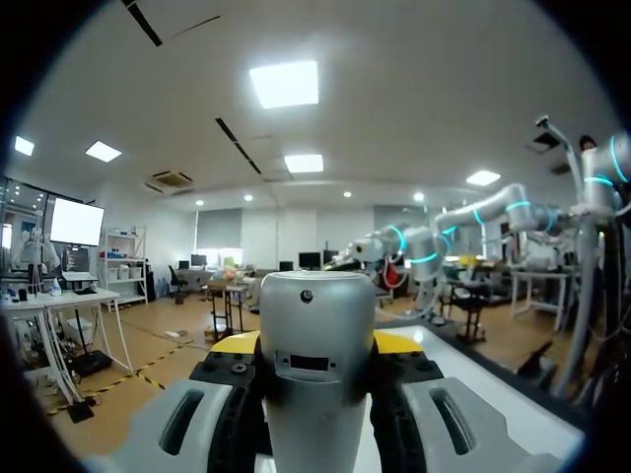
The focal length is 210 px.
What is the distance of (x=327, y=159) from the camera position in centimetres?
320.0

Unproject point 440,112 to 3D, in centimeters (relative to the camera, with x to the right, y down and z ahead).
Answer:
(140.5, -153.4, 179.6)

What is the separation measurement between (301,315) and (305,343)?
0.011 metres

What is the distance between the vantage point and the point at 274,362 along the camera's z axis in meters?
0.075

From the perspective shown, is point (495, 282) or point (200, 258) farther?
point (200, 258)

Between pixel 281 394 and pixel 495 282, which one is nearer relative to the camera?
pixel 281 394

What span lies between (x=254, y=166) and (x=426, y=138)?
2.774 metres

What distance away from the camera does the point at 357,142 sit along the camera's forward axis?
2680 millimetres

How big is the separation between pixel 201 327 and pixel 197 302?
1.883 metres

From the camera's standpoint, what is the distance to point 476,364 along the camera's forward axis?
0.359 meters

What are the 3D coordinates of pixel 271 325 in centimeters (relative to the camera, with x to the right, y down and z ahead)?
(-1.9, 3.3, 7.7)

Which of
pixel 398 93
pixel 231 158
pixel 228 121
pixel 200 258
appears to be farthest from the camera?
pixel 200 258

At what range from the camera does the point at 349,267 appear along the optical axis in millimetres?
655

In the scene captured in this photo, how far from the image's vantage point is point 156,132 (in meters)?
1.776

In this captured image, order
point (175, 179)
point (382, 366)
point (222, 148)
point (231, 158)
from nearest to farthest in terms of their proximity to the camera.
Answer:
1. point (382, 366)
2. point (222, 148)
3. point (231, 158)
4. point (175, 179)

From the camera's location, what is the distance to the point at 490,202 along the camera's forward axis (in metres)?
0.612

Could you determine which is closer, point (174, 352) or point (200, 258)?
point (174, 352)

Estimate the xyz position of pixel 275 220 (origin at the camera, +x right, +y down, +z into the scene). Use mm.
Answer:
(-1097, -569, 5027)

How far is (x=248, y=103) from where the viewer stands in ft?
5.785

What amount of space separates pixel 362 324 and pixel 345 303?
0.49 inches

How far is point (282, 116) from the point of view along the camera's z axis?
2.071 metres

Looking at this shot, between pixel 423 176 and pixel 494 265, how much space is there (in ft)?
7.595

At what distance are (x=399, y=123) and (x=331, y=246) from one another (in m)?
3.280
